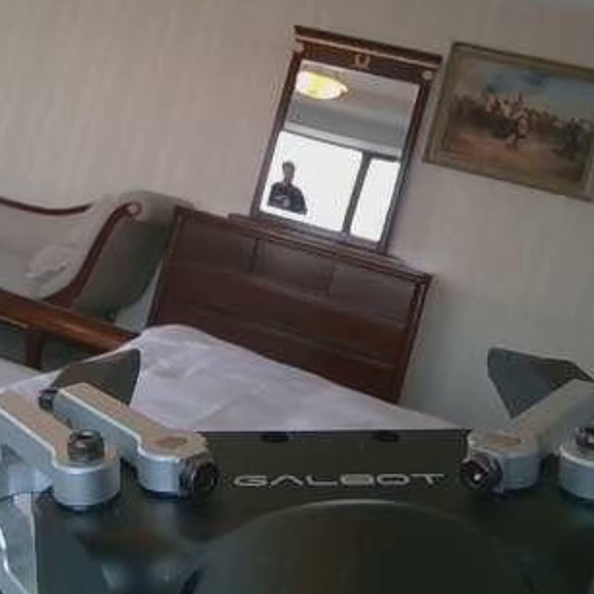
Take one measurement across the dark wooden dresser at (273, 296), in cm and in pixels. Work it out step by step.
True size ~ 112.7 cm
Edges: (163, 266), (415, 336)
Size in the image = sqrt((415 - 163)**2 + (336 - 266)**2) = 262 px
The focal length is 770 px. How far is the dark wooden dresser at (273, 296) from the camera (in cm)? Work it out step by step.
Distance = focal length * true size / size in the image = 770 * 112.7 / 262 = 331.2 cm
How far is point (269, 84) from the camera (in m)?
3.832
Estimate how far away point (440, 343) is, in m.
3.562
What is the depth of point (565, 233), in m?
3.490
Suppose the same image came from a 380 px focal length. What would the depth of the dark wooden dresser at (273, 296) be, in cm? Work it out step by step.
Distance = focal length * true size / size in the image = 380 * 112.7 / 262 = 163.5 cm
